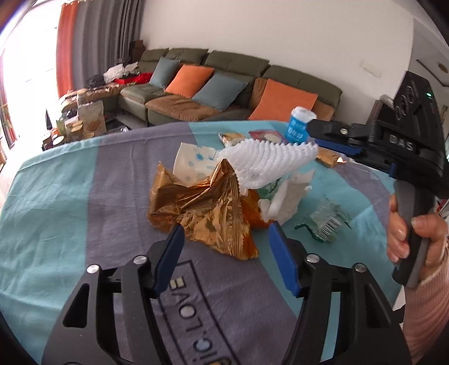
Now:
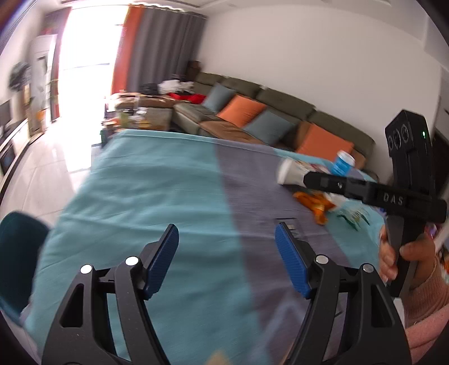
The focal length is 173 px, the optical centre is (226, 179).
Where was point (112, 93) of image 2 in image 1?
[60, 96]
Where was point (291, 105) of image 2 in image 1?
[242, 63]
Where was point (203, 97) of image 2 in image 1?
[148, 75]
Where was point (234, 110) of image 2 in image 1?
[181, 81]
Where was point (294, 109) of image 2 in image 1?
[246, 67]
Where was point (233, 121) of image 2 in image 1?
[181, 93]
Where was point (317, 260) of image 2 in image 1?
on the gripper
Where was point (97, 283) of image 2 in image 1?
on the gripper
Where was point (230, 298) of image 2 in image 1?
out of view
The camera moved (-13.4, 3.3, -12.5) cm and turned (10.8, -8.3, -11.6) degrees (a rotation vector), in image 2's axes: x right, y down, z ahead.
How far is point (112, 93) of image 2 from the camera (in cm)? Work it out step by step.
In image 1: (60, 96)
Lens distortion: too large to triangulate
Depth ≈ 223.1 cm
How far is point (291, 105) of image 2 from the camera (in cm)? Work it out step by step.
In image 1: (242, 63)
Lens distortion: too large to triangulate
Depth ≈ 148.3 cm
